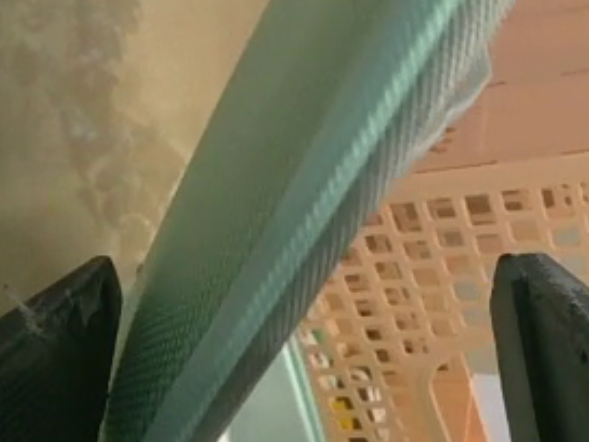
**Question:** Is it more than 70 centimetres from the camera to the spot at (x=40, y=248)?
**Answer:** No

**Question:** Of the two, the spot at (x=373, y=371) and the spot at (x=92, y=1), which is closest to the camera?
**Answer:** The spot at (x=92, y=1)

**Question:** how far away is the spot at (x=468, y=410) from the camera in this shot
Report lengths in centimetres. Round it. Say it as you would aloud.
**Answer:** Sixty-nine centimetres

